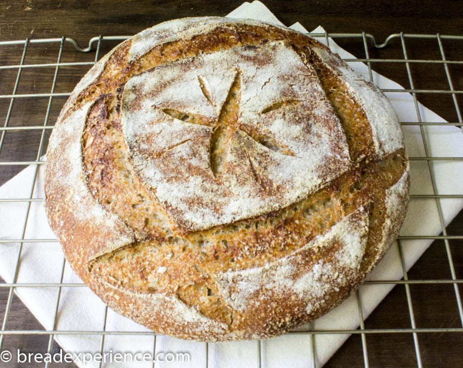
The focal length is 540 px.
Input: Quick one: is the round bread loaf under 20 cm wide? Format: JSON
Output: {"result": false}
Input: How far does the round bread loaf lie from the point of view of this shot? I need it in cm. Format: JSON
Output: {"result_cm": 36.1}
